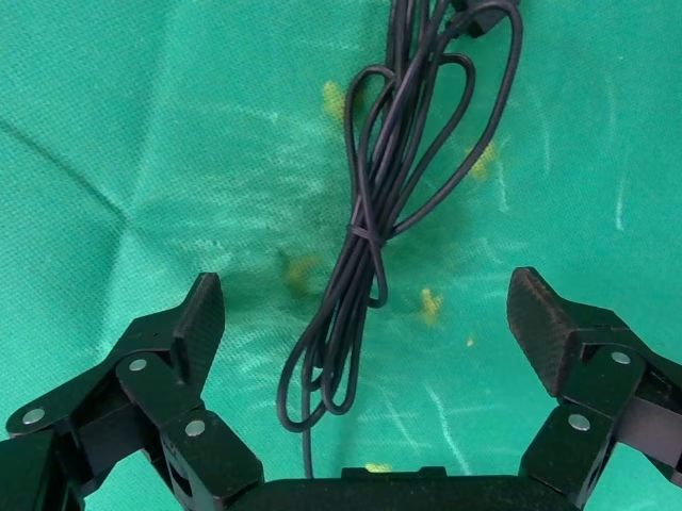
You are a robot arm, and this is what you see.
Input: Could you estimate how far point (385, 77) is from the camera? Tell me briefly.
Output: Roughly 0.148 metres from the viewpoint.
Input: Would you say point (102, 238) or point (498, 286) is farther from the camera? Tell me briefly.
Output: Point (498, 286), I'd say.
Input: Is point (309, 217) located more distant from the camera compared to point (614, 338)? Return a boolean.
Output: true
Input: i need the depth for point (20, 392)
Tell me briefly.
Output: It's about 0.152 metres away.
